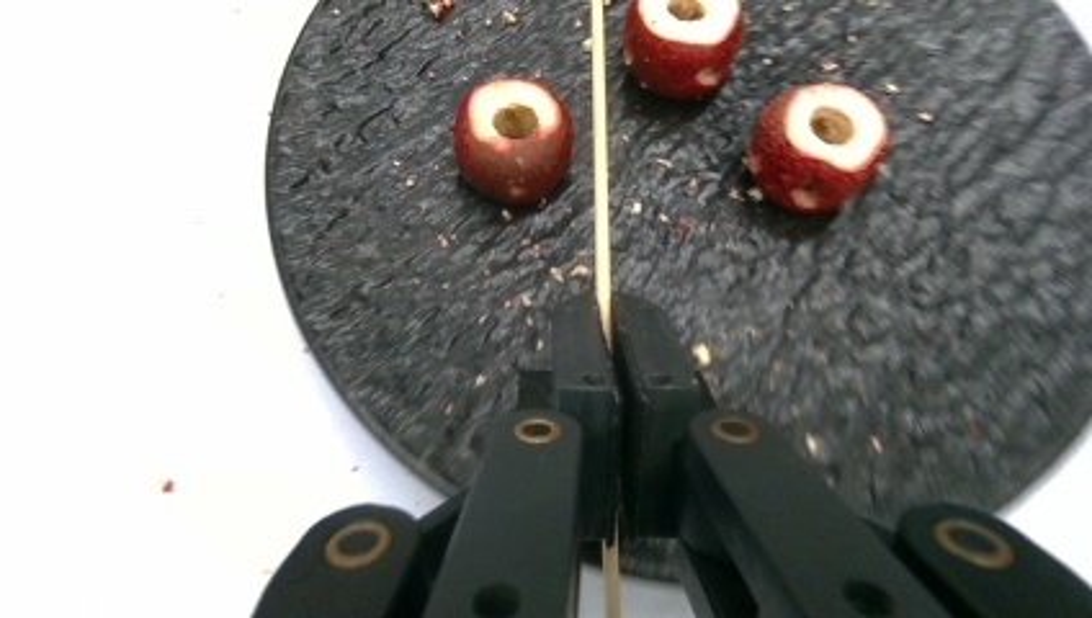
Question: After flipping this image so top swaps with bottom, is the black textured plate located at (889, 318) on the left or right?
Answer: right

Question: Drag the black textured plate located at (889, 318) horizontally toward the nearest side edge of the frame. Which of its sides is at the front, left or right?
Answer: right

